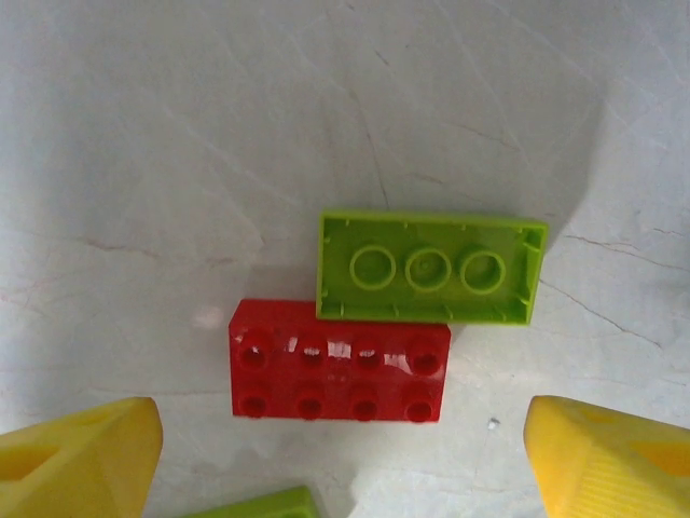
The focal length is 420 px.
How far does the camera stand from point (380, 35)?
114 millimetres

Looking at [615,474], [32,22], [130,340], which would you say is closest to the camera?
[615,474]

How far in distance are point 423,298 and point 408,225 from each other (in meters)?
0.023

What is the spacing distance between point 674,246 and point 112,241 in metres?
0.177

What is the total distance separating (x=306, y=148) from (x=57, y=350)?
0.108 meters

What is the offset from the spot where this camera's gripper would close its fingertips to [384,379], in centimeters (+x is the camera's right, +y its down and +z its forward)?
(1.3, 0.0, 3.1)

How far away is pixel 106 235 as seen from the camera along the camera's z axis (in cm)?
13.0

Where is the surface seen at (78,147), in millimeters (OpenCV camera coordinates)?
(-76, -33, 122)

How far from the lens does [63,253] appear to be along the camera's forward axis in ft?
0.432

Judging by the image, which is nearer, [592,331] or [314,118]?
[314,118]

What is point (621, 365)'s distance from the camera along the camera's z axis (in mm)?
146

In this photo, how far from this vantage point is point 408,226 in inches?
4.72

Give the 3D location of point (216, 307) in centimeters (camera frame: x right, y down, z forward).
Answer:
(-4.0, 1.5, 13.8)

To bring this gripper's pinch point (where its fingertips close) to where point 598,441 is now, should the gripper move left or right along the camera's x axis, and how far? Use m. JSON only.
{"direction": "right", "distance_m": 0.042}

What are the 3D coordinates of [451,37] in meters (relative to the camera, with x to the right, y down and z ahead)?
(0.031, -0.061, 0.114)

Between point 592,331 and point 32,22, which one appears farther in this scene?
point 592,331

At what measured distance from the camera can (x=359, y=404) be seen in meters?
0.127

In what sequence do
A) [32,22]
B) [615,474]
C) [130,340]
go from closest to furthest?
[615,474]
[32,22]
[130,340]

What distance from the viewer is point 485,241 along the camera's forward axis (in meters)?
0.122

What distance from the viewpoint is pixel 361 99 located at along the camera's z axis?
0.390 ft

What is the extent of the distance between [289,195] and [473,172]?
0.055m

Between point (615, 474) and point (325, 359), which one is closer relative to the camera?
point (615, 474)

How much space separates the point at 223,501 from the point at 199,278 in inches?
3.60

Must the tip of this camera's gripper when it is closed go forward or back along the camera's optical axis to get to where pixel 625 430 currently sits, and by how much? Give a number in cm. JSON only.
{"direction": "back", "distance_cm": 2.0}

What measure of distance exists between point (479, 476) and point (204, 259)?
0.130 metres

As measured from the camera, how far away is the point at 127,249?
0.131 meters

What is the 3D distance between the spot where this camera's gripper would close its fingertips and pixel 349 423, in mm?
64
